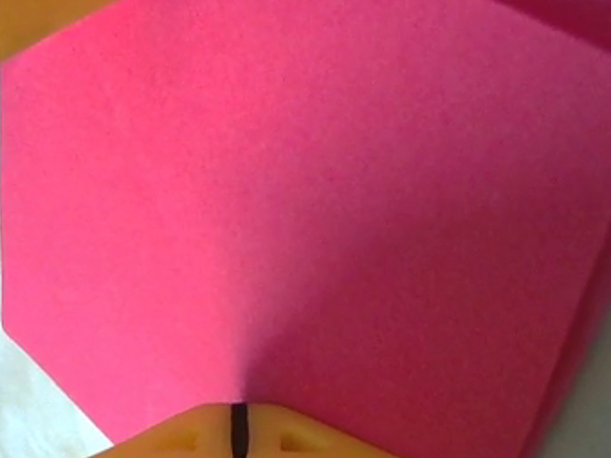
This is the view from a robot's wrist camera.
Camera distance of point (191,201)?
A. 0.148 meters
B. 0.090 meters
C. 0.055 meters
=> B
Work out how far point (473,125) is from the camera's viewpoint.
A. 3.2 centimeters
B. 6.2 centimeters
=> B
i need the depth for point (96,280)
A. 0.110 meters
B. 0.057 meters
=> A
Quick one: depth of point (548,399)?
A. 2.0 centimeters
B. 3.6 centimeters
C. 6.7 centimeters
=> C
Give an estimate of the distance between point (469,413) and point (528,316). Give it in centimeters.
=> 1.3 centimeters.
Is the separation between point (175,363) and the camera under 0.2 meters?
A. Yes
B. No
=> A
